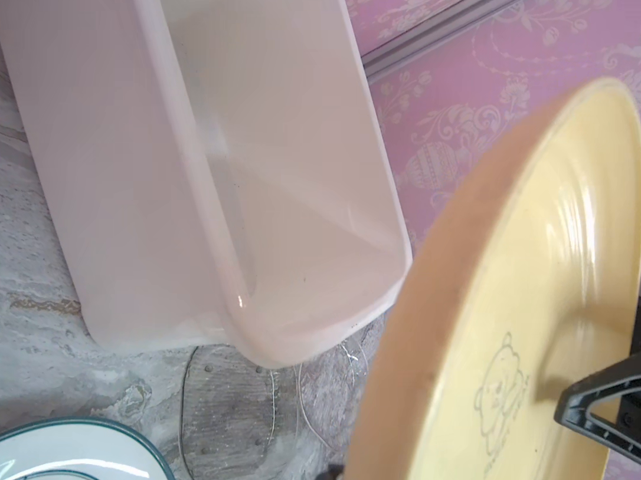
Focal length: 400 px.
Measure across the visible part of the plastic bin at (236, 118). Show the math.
Physical size ≈ 26.9 cm
Edges: (38, 172), (366, 83)
Apparent size = sqrt((366 - 38)^2 + (172 - 83)^2) = 340 px
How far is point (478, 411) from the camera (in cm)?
12.9
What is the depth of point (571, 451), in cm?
19.9
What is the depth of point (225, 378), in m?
0.39
